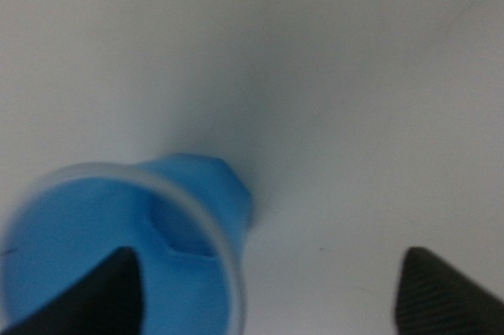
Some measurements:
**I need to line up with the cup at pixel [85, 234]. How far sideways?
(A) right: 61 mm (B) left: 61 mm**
B

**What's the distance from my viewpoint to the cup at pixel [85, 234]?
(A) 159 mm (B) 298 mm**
A

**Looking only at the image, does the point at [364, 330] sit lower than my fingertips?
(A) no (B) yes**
B

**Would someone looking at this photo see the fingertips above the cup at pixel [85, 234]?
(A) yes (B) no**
B

